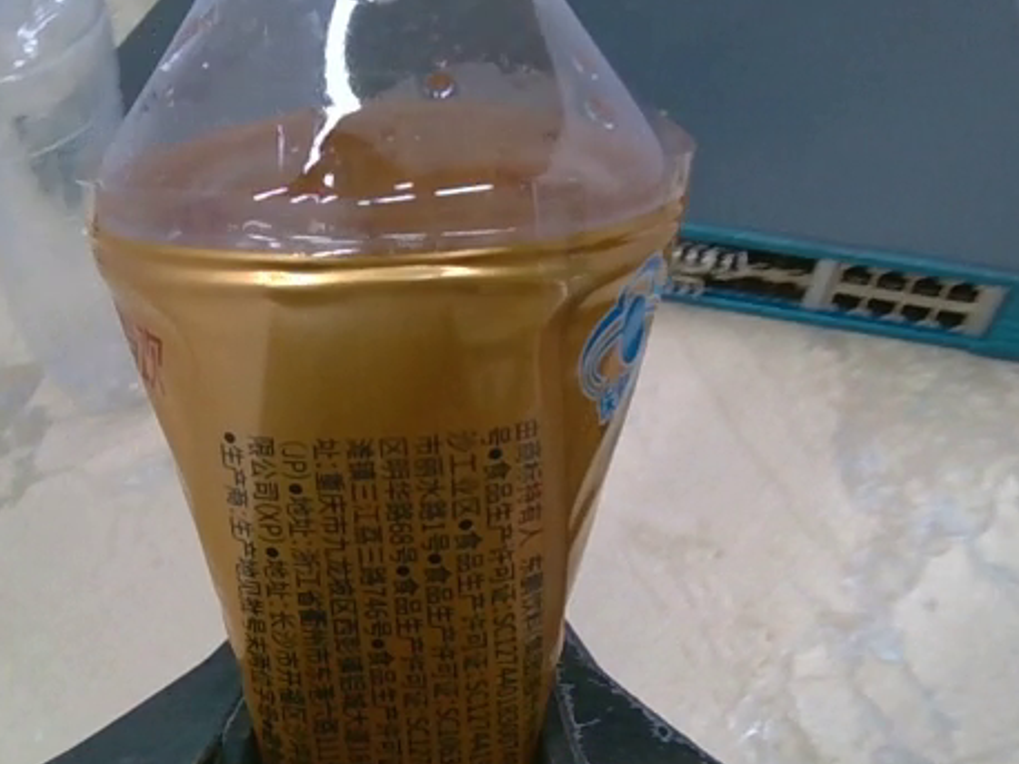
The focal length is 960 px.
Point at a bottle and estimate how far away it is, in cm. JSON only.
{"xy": [397, 177], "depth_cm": 7.5}
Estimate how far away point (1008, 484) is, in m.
0.363
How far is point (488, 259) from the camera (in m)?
0.073
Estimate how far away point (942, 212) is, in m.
0.396
